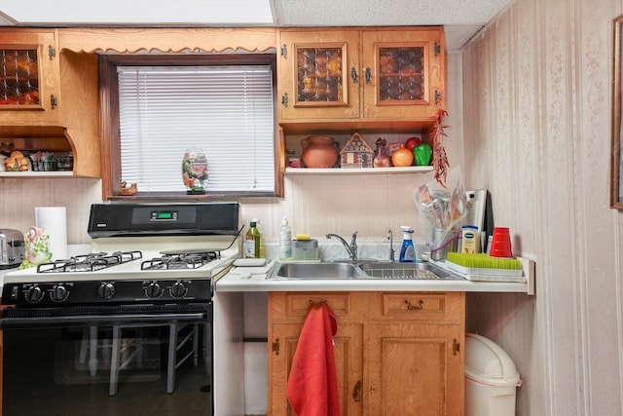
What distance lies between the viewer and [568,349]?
123 centimetres

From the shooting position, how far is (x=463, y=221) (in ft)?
6.21

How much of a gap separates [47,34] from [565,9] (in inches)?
97.8

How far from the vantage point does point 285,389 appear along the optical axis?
149 centimetres

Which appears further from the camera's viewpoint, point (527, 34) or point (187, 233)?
point (187, 233)

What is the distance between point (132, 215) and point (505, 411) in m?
2.23

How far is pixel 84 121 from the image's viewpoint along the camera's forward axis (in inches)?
76.4

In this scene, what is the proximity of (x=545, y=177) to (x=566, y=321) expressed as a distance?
58 centimetres

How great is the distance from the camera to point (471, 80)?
6.48ft

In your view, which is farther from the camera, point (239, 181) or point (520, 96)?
point (239, 181)

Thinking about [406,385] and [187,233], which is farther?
[187,233]

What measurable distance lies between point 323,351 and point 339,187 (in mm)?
1042

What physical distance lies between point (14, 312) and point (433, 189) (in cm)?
212

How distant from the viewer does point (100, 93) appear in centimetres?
206

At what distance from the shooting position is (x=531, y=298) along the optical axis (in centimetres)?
146

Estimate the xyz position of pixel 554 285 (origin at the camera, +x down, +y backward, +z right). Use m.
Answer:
(0.32, -1.30, 0.99)

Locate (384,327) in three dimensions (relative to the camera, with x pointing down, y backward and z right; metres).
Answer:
(0.56, -1.48, 0.34)

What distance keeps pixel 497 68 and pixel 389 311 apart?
139 centimetres

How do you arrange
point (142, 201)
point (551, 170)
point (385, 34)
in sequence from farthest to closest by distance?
point (142, 201) → point (385, 34) → point (551, 170)

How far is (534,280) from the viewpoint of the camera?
142cm

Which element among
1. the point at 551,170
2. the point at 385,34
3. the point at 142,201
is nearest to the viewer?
the point at 551,170

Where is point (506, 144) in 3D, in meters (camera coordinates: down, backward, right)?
(-0.32, -1.63, 1.00)

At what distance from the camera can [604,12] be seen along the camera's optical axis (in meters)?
1.04
